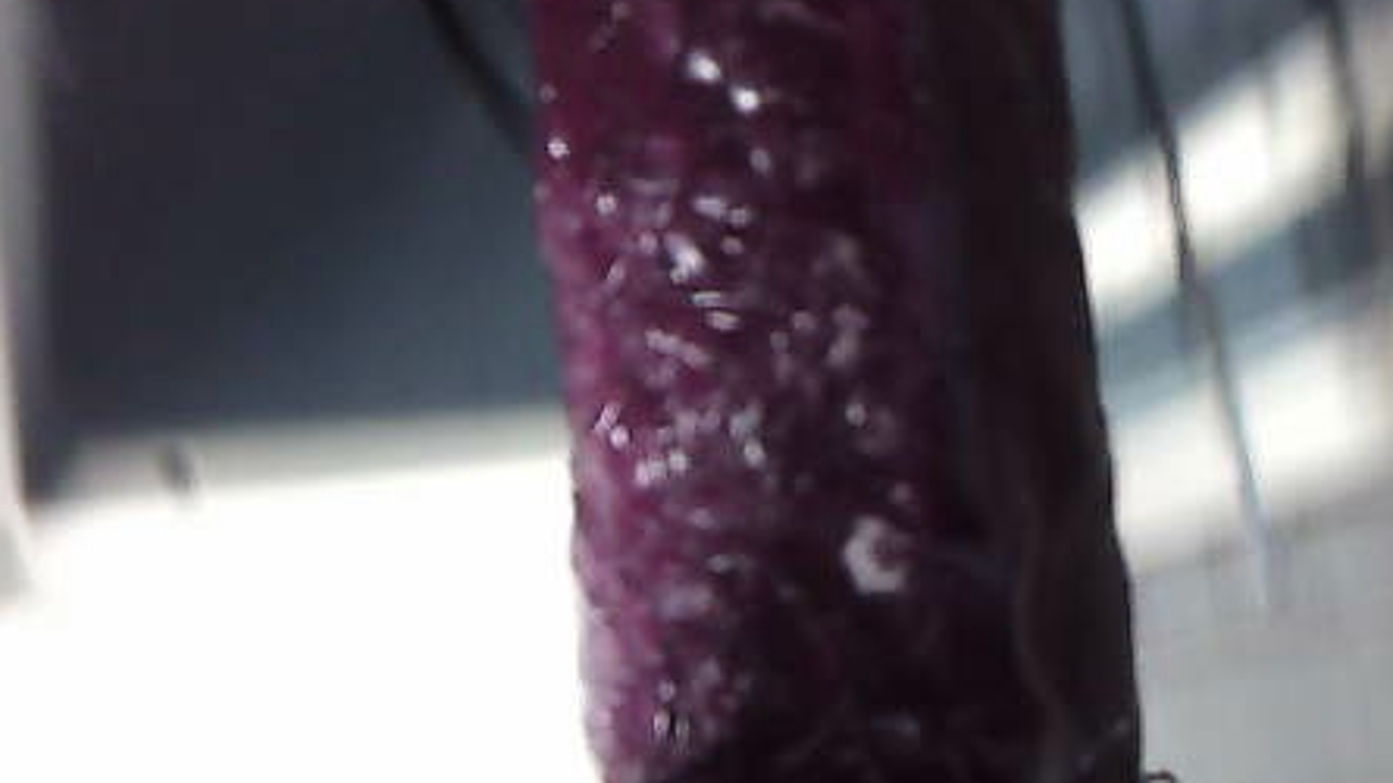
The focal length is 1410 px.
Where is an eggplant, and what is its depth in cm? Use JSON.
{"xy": [824, 496], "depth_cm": 9.3}
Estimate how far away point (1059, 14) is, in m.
0.097
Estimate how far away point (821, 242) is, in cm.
9.0
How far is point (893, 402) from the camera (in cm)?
9.2
